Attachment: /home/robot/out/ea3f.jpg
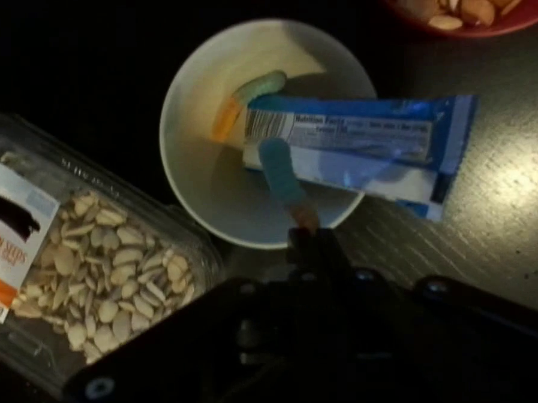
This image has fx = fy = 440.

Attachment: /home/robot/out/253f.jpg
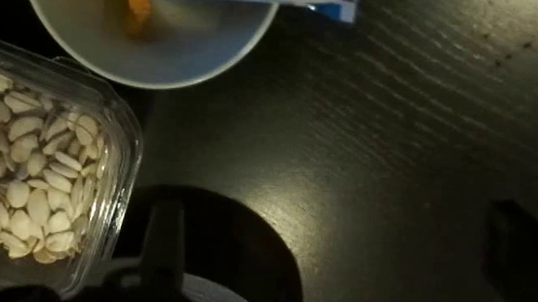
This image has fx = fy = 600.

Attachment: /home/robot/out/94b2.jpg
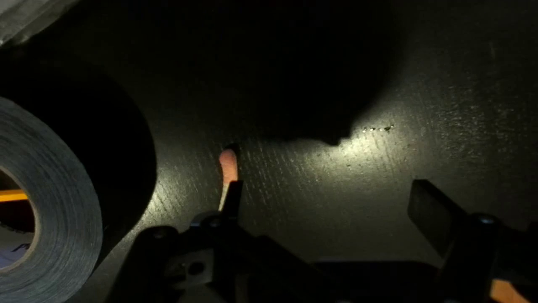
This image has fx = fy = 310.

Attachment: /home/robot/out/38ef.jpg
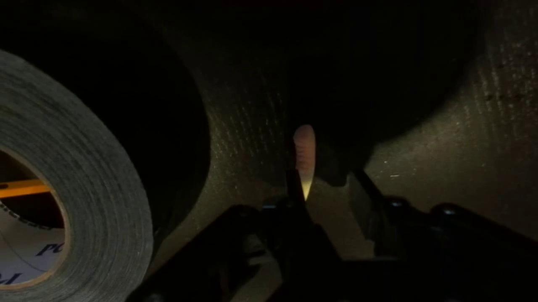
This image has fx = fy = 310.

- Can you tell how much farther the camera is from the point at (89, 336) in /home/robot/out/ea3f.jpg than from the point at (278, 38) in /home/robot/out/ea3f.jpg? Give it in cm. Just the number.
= 5
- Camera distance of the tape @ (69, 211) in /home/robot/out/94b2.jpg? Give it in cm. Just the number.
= 18
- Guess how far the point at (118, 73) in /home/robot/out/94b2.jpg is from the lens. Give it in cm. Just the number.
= 21
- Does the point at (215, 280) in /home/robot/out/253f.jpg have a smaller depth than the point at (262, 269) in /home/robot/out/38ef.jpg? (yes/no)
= no
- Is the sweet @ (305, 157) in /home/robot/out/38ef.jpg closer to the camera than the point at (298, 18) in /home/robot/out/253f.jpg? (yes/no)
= yes
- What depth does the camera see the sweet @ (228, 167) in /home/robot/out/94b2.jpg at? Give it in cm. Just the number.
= 22
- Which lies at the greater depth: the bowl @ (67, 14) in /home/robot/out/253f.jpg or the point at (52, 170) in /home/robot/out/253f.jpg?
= point at (52, 170) in /home/robot/out/253f.jpg
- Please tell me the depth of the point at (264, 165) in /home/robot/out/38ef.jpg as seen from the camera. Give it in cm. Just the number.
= 18
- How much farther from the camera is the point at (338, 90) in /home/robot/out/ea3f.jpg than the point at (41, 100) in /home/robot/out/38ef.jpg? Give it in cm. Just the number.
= 12
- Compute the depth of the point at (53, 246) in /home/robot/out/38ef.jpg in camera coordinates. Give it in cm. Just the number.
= 18
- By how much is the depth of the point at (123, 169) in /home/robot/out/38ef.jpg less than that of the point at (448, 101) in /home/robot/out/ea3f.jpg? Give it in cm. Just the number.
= 5
